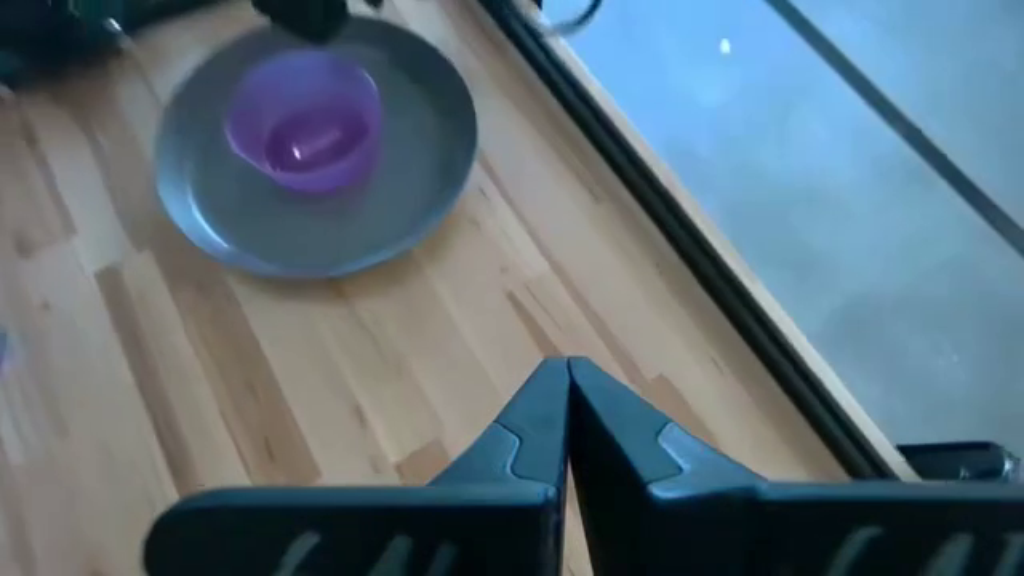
(1) Judging by the image, how wide do you think the purple bowl is? (in meters)
Solution: 0.134 metres.
